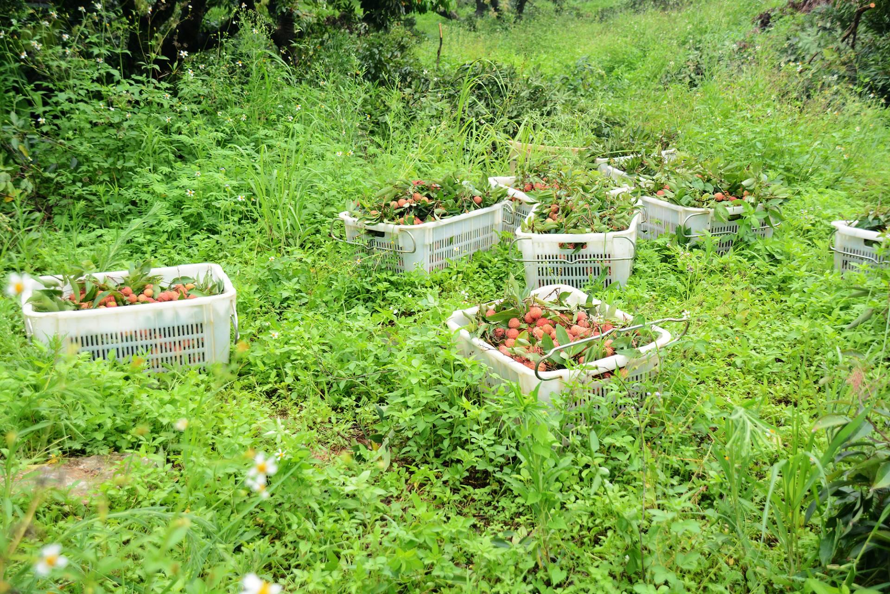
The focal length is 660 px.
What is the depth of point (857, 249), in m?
3.561
